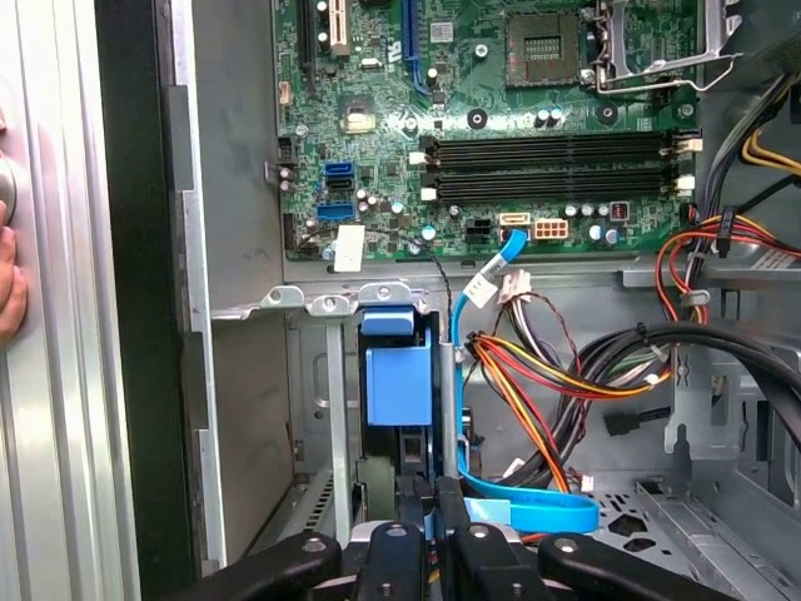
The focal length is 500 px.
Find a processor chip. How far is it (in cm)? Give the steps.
Location: (543, 38)
Edge pixels: (507, 50), (577, 50)
Span in the image = 577 - 507 = 70 px
True span ~ 4.0 cm
Distance from the camera = focal length * true span / span in the image = 500 * 4.0 / 70 = 28.6 cm
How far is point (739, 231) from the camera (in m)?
0.250
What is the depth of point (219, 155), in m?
0.228
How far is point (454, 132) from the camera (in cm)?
29.2
